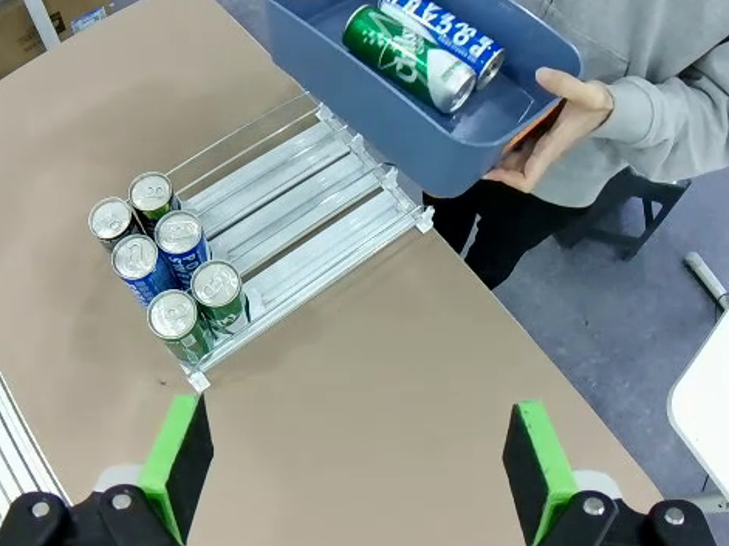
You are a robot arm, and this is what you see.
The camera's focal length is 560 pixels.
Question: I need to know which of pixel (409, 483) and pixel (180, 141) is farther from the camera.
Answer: pixel (180, 141)

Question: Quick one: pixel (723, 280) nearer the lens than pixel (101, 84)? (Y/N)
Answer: N.

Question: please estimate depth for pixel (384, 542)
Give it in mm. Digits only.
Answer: 604

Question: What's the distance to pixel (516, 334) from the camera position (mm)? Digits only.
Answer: 716

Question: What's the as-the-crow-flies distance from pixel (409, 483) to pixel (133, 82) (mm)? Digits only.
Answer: 720

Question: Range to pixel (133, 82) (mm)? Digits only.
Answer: 806

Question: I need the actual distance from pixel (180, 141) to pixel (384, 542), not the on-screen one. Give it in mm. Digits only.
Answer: 613

